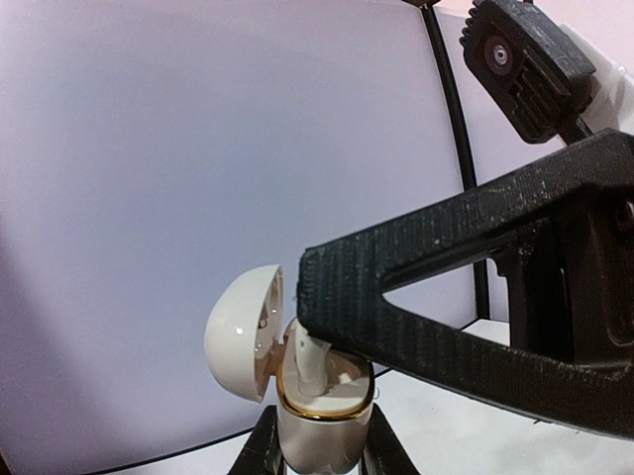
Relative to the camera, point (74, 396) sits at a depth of 43.0 cm.
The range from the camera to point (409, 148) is 75.7 cm.
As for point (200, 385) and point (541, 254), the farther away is point (200, 385).
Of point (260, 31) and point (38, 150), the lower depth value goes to point (38, 150).
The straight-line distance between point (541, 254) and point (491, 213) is 2.7 cm.
